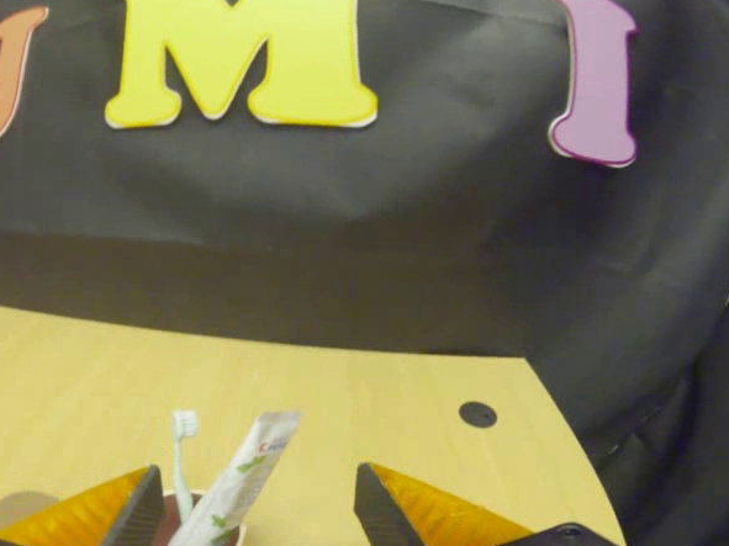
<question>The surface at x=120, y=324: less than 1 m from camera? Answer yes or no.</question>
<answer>Yes.</answer>
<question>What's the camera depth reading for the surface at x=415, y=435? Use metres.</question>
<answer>0.427 m.</answer>
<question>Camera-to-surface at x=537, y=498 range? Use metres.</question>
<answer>0.335 m.</answer>
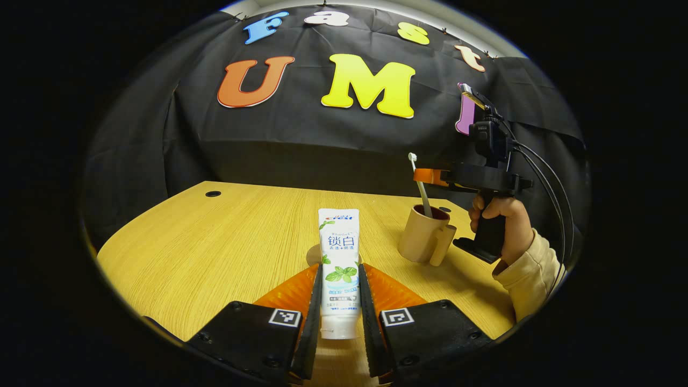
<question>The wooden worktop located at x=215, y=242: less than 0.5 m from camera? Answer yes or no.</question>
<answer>Yes.</answer>
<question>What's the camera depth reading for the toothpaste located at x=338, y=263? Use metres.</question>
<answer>0.127 m.</answer>
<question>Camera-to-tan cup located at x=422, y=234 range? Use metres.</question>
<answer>0.250 m.</answer>
